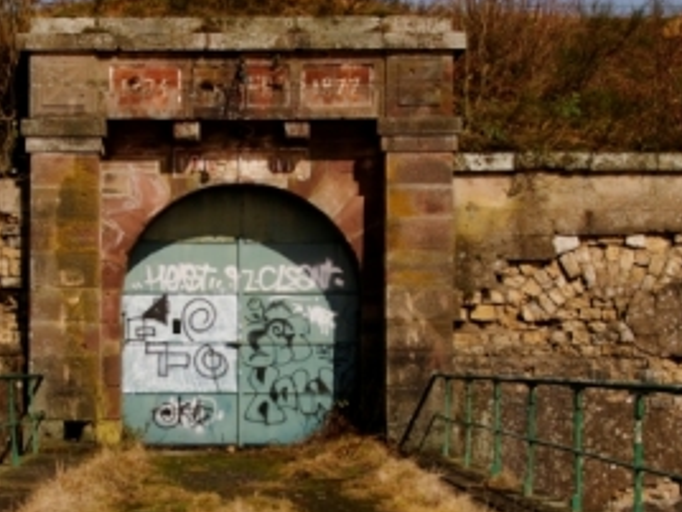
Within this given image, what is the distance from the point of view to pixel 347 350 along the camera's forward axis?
49.6 feet

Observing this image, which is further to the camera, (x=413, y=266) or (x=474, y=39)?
(x=474, y=39)

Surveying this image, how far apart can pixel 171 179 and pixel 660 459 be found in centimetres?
542

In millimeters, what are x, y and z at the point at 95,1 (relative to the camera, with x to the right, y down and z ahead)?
(-2822, -2924, 16862)

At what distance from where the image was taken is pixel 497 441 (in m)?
12.2

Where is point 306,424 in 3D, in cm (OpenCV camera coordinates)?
(-35, 169, 1505)

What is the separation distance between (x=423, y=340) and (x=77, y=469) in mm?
4001

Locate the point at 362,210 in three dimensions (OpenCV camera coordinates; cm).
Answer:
(21, -46, 1492)

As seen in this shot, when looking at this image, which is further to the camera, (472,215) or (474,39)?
(474,39)

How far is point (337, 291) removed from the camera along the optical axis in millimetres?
15110

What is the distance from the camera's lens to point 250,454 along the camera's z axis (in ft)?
47.4

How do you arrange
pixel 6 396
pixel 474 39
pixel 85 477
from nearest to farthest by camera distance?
pixel 85 477 < pixel 6 396 < pixel 474 39

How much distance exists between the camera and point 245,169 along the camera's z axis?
1478 centimetres

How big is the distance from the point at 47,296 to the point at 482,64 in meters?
5.82

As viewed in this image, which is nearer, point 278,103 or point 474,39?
point 278,103

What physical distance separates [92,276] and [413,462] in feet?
12.3

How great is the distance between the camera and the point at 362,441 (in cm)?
1413

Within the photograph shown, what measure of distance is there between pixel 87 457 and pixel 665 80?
8.22m

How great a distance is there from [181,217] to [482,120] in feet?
11.1

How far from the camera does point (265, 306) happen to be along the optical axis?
49.3 feet

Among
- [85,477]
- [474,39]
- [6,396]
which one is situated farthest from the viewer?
[474,39]

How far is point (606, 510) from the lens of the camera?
14129 mm

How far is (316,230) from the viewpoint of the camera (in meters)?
15.2
